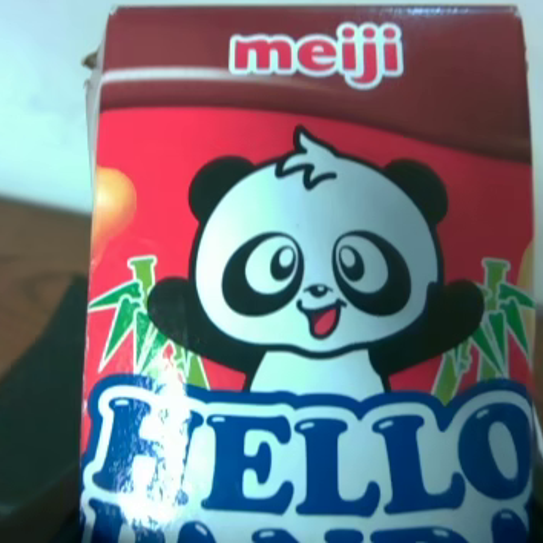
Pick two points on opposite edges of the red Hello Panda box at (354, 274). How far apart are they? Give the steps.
True size ≈ 6.0 cm
Edge pixels: (91, 274), (531, 274)
Apparent size = 531 - 91 = 440 px
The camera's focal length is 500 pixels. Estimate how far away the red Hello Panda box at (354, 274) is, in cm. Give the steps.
Distance from the camera = focal length · true size / apparent size = 500 · 6.0 / 440 = 6.8 cm
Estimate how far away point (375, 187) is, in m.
0.069
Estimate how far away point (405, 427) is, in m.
0.066
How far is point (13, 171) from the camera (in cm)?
63.2
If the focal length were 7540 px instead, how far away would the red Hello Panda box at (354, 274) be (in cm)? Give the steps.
Distance from the camera = focal length · true size / apparent size = 7540 · 6.0 / 440 = 102.8 cm
